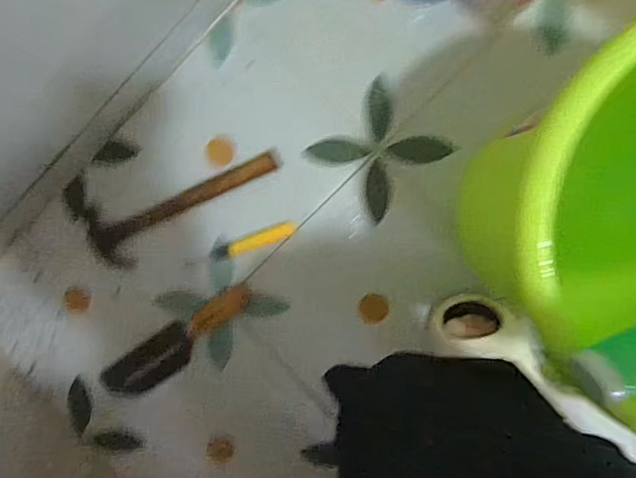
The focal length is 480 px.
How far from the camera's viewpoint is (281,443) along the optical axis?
678 mm

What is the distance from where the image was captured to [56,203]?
64.6 centimetres

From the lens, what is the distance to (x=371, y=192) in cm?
66.9

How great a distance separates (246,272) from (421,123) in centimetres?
30.6

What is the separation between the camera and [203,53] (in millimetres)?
634

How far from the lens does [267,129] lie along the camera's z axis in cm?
65.6

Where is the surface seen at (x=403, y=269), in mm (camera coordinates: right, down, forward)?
(114, 41, 675)

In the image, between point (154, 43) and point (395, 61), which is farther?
point (395, 61)

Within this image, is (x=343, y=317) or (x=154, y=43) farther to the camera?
(x=343, y=317)

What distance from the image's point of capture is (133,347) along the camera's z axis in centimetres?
67.0

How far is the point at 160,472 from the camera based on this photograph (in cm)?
64.8

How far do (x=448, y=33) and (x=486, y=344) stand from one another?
0.388m

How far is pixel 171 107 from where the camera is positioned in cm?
65.1

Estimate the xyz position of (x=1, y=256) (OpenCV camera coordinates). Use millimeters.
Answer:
(-454, 25, 640)

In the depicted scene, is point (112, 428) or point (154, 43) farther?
point (112, 428)

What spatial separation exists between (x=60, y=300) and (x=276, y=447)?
38.1 cm

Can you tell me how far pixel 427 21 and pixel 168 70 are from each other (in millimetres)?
334

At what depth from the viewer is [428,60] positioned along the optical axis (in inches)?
25.02

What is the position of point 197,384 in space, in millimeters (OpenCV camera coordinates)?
(-173, 208, 674)

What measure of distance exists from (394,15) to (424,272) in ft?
1.093

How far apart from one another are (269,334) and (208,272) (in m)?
0.123
